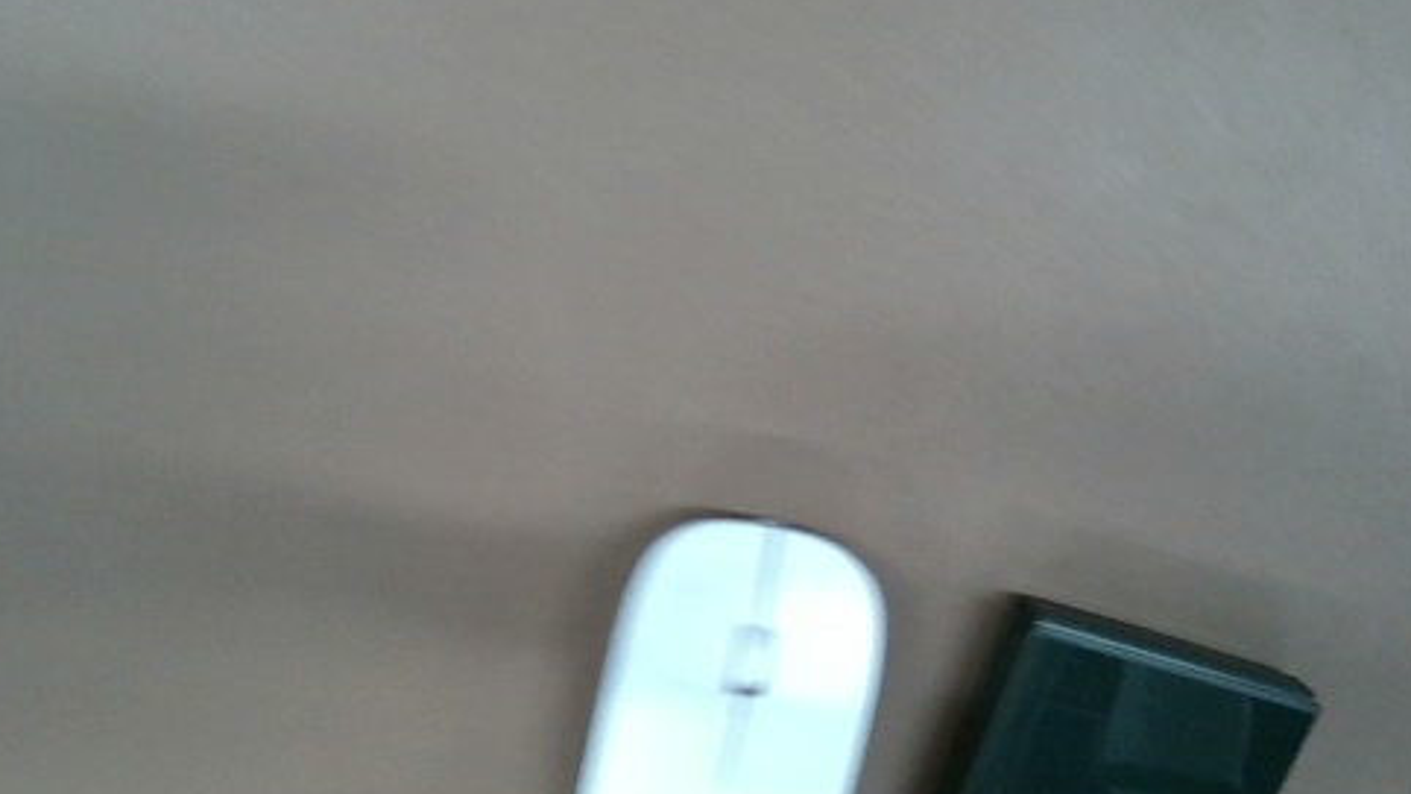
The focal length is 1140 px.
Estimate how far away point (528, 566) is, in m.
0.258
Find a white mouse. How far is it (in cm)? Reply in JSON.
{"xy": [742, 678], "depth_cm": 24.0}
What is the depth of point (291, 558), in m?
0.256
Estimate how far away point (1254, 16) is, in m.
0.230
